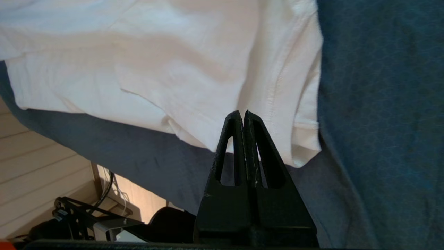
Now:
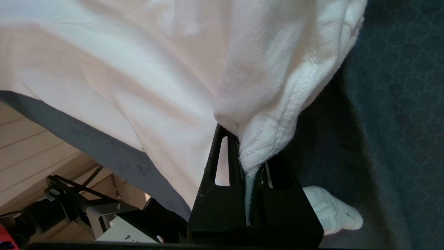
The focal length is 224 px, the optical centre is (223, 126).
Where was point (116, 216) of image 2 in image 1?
[122, 230]
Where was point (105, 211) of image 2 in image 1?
[112, 226]
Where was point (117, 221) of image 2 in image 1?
[123, 233]
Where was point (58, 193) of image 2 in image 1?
[66, 213]
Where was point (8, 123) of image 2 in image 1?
[14, 157]
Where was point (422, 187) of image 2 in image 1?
[353, 128]
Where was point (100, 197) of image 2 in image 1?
[107, 214]
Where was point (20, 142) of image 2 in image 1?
[23, 177]
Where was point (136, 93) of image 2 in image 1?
[163, 88]
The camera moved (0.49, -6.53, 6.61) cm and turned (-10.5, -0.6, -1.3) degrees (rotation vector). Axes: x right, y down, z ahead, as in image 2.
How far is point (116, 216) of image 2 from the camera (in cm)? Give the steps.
Match in image 1: (122, 230)
Lens distortion: small
Corrected for the turn = (122, 230) rotated by (10.5, 0.6, 1.3) degrees = (129, 181)
Shift in y = 181 - 216 = -35 px
Pixels from centre = 181 - 126 = 55 px
Depth = (focal length * move down - pixels from centre * move ahead) / shift = (224 * (-6.53) - 55 * 6.61) / (-35) = (-1462.72 - 363.55) / (-35) = -1826.27 / (-35) = 52.2 cm
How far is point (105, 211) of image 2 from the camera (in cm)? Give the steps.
Match in image 1: (112, 226)
Lens distortion: small
Corrected for the turn = (112, 226) rotated by (10.5, 0.6, 1.3) degrees = (120, 177)
Shift in y = 177 - 211 = -34 px
Pixels from centre = 177 - 126 = 51 px
Depth = (focal length * move down - pixels from centre * move ahead) / shift = (224 * (-6.53) - 51 * 6.61) / (-34) = (-1462.72 - 337.11) / (-34) = -1799.83 / (-34) = 52.9 cm
